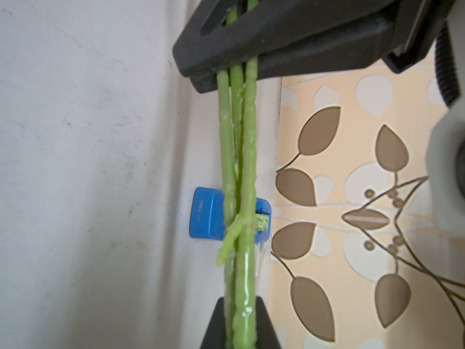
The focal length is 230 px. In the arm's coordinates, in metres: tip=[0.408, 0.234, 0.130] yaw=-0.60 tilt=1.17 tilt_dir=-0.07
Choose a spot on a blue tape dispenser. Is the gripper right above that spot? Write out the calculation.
Blue tape dispenser: pixel (206, 215)
Going straight down, the gripper lands at: (80, 267)
Error right in the image ≈ 0.112 m
Error up in the image ≈ 0.022 m
Image right, in the arm's axes = (cos(yaw), sin(yaw)) = (cos(-0.60), sin(-0.60)) = (0.825, -0.565)
Image up, in the arm's axes = (-sin(yaw), cos(yaw)) = (0.565, 0.825)
Move = error right × image right + error up × image up = 0.112 × (0.825, -0.565) + 0.022 × (0.565, 0.825) = (0.105, -0.045) m
Target = tip + move = (0.408, 0.234) + (0.105, -0.045) = (0.513, 0.189) m
Distance to move = √(0.105² + (-0.045)²) = 0.114 m
Lined up (within 0.02 m)? 0.114 ≥ 0.02, so no
